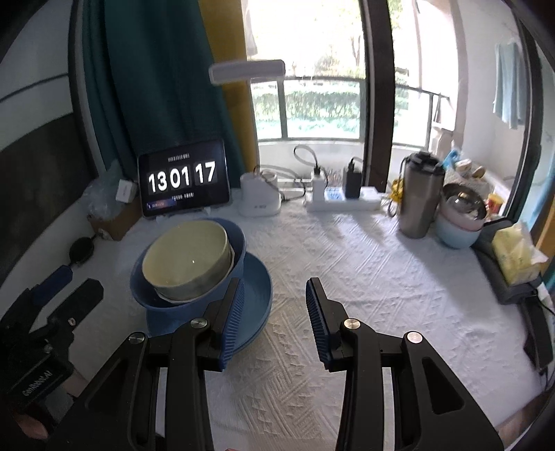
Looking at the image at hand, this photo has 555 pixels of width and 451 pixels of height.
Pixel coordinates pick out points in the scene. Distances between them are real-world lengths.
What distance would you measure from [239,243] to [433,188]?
0.348 m

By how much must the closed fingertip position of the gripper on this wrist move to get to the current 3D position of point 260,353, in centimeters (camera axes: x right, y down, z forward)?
(-2.0, 12.8, 11.1)

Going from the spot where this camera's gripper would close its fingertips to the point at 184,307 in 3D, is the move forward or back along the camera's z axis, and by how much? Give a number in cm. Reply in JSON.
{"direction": "forward", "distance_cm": 5.7}

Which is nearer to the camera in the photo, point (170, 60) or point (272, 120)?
point (170, 60)

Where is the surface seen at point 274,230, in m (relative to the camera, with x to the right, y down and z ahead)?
(0.000, 0.008, 0.449)

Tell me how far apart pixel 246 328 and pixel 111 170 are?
20.04 inches

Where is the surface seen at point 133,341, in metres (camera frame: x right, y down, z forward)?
(-0.052, 0.042, 0.057)

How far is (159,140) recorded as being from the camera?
50.0 cm

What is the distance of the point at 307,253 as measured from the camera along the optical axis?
1.271 feet

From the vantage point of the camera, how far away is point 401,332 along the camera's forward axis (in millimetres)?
232

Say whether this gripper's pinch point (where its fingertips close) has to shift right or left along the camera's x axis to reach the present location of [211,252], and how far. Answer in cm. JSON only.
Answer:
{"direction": "left", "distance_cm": 8.6}

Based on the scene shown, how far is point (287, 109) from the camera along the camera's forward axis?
5.918ft

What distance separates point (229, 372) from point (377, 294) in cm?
24.3

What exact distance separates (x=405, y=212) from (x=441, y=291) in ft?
0.576

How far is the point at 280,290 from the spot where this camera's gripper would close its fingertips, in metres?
0.205

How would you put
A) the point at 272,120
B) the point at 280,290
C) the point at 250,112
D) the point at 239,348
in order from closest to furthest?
the point at 239,348 → the point at 280,290 → the point at 250,112 → the point at 272,120

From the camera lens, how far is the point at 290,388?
0.198 m

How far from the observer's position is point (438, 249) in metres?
0.341

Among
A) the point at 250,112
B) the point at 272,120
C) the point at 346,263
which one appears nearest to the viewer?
the point at 346,263

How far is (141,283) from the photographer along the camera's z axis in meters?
0.232

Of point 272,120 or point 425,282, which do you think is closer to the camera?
point 425,282

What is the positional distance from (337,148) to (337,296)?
1848 millimetres

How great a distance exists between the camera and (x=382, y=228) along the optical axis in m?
0.422

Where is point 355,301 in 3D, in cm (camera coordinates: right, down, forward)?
(12.2, 11.3, 29.0)

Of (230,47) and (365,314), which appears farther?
(230,47)

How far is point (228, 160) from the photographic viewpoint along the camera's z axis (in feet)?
1.748

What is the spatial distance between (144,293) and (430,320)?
0.402 m
